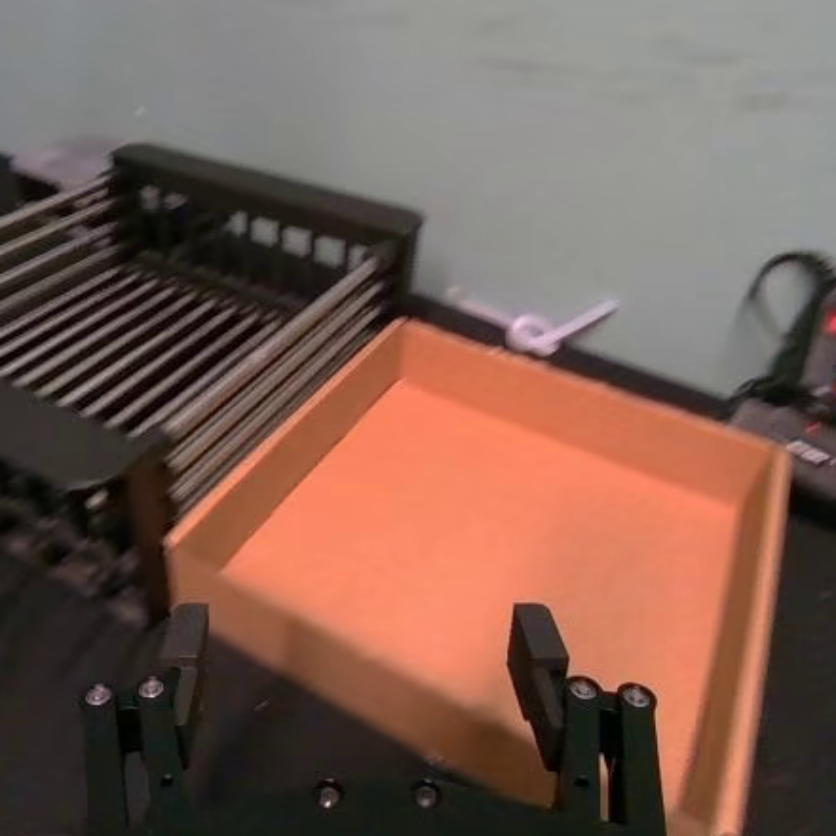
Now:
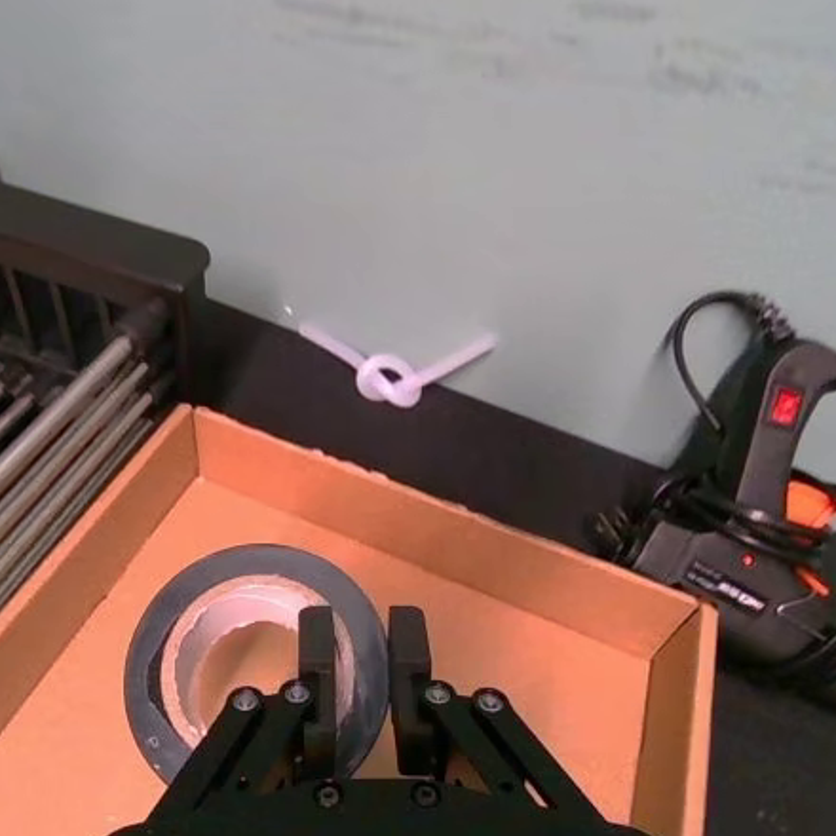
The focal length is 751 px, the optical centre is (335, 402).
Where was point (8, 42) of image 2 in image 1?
[268, 93]
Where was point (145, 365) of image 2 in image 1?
[376, 287]
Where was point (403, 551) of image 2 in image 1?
[550, 430]
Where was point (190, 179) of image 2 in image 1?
[391, 188]
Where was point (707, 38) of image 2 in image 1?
[775, 71]
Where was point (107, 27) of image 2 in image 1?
[347, 80]
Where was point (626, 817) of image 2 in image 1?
[719, 587]
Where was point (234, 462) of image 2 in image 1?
[428, 365]
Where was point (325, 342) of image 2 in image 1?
[483, 311]
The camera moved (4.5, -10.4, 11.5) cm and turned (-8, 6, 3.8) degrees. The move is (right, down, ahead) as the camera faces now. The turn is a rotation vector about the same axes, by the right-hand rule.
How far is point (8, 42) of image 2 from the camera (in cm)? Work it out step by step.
Same point in image 1: (268, 93)
Lens distortion: small
Without the rotation = (268, 93) rotated by (8, -6, -3.8) degrees = (154, -36)
Disparity in x = 154 − 8 = 146 px
Pixels from centre = 154 − 335 = -181 px
Depth = (focal length × move right − pixels from centre × move ahead) / disparity = (751 × 4.5 − (-181) × 11.5) / 146 = (3379.5 − (-2081.5)) / 146 = 5461 / 146 = 37.4 cm
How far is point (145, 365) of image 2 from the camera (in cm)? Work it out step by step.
Same point in image 1: (376, 287)
Lens distortion: small
Without the rotation = (376, 287) rotated by (8, -6, -3.8) degrees = (286, 177)
Disparity in y = 177 − 365 = -188 px
Pixels from centre = 177 − 402 = -225 px
Depth = (focal length × move down − pixels from centre × move ahead) / disparity = (751 × (-10.4) − (-225) × 11.5) / (-188) = (-7810.4 − (-2587.5)) / (-188) = -5222.9 / (-188) = 27.8 cm
